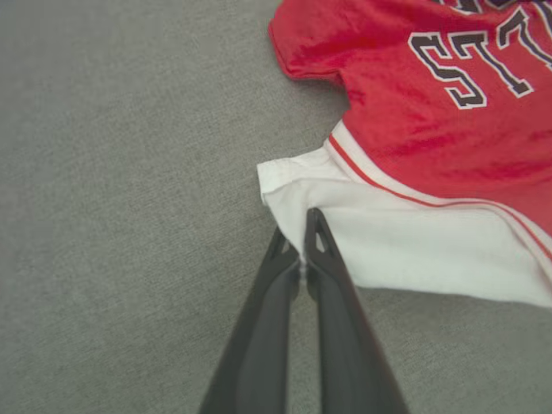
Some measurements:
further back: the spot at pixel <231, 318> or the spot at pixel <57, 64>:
The spot at pixel <57, 64>.
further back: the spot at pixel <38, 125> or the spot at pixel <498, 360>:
The spot at pixel <38, 125>.
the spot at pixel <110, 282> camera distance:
178 mm.
